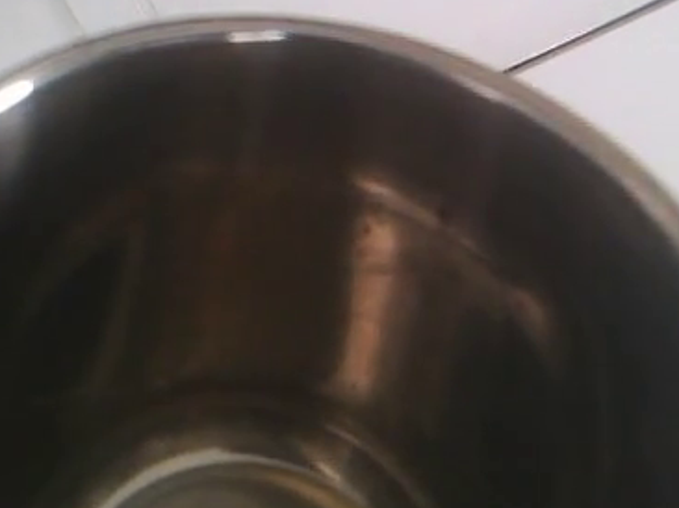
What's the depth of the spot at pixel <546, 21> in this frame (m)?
0.775 m.
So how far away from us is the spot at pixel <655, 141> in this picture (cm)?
79.7 cm.
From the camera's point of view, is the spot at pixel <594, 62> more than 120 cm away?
Nope.
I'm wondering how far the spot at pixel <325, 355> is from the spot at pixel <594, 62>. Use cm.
69.7 cm.
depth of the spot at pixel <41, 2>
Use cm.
67.8 cm.
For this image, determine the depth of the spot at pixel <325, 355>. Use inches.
5.1 in.
